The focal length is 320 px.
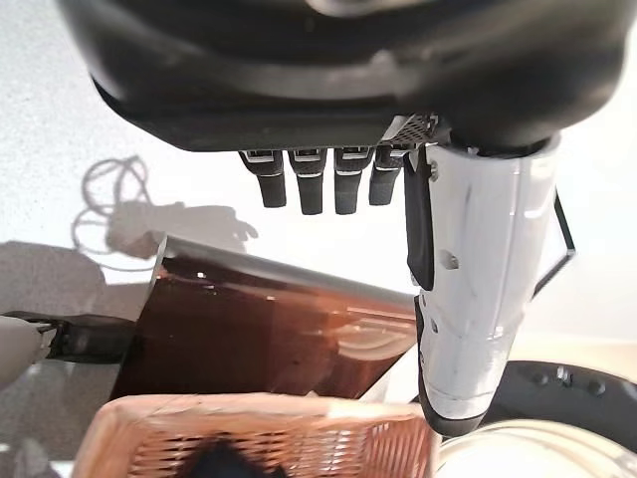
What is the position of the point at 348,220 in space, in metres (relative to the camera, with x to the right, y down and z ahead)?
(0.040, -0.028, 0.582)

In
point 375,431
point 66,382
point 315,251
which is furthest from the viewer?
point 315,251

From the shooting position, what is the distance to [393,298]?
0.943 ft

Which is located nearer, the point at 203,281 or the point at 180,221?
the point at 203,281

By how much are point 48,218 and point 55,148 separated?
86mm

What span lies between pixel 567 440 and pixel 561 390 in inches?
1.73

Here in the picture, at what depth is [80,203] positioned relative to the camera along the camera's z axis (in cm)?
39.2

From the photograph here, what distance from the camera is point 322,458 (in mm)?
246

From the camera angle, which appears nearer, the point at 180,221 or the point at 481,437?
the point at 481,437

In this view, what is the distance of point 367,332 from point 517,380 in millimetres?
162

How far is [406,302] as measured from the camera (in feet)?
0.964

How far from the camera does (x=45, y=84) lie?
1.279 feet

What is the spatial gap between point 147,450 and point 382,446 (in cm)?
16.7

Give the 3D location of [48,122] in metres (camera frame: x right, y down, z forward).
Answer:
(-0.340, -0.138, 0.386)

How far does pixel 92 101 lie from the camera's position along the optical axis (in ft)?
1.351

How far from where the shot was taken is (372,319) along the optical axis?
0.937 ft

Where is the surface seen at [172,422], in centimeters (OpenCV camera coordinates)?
(-8.8, 10.7, 18.3)

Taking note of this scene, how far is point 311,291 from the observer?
0.246m

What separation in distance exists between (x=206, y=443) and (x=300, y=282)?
118mm

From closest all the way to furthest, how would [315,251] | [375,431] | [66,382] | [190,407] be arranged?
[190,407] → [375,431] → [66,382] → [315,251]

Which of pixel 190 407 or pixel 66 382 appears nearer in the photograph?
pixel 190 407

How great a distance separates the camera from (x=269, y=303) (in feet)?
0.795

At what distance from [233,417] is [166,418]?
3.6 cm
